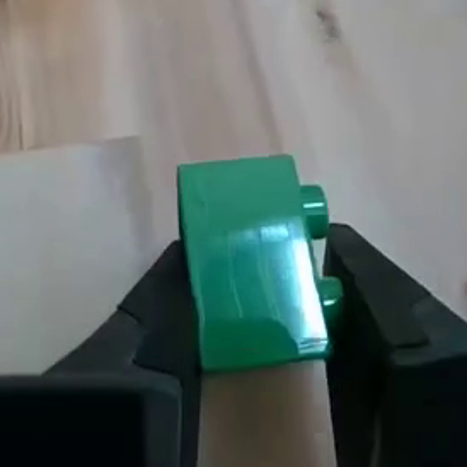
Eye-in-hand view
Query: Give me the width of the green block, please. Use centimeters. Round it. Format: JSON
Result: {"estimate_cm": 2}
Query: Depth of the green block from the viewer, in centimeters? Round it. Format: JSON
Result: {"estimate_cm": 9}
Query: Length of the green block, in centimeters? Round it. Format: JSON
Result: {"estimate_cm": 3}
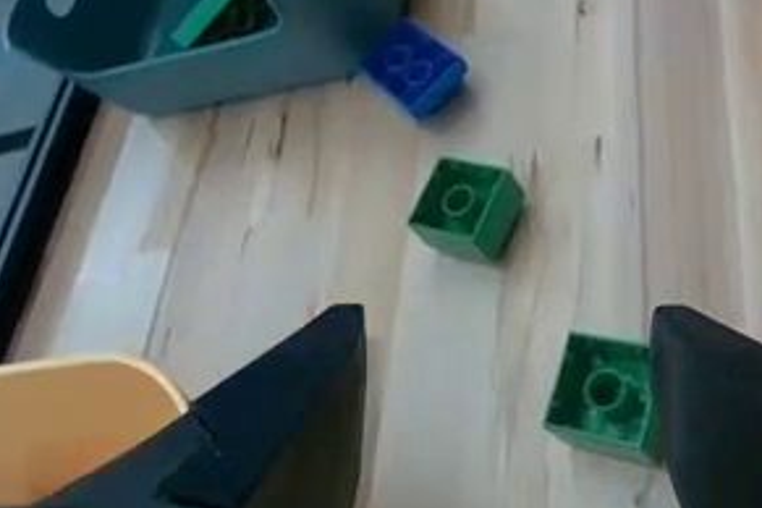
Query: Give me the width of the green square block at (467, 208), please. Use centimeters. Round it. Format: JSON
Result: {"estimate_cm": 4}
Query: Depth of the green square block at (467, 208) from the viewer, in centimeters? Round it. Format: JSON
Result: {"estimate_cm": 32}
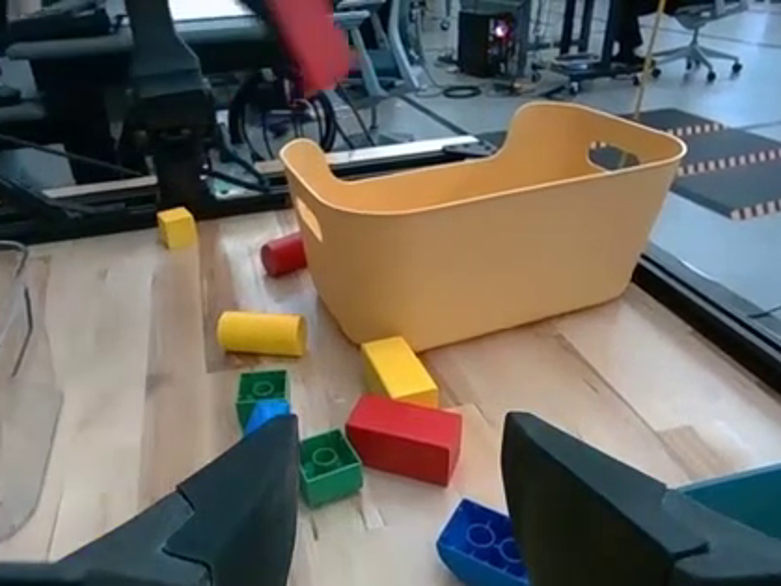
Query: Give me the width of the red block at (405, 437), please. Use centimeters. Round it. Format: JSON
Result: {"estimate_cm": 4}
Query: Depth of the green block at (330, 465) from the viewer, in centimeters? Round it. Format: JSON
Result: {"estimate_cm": 33}
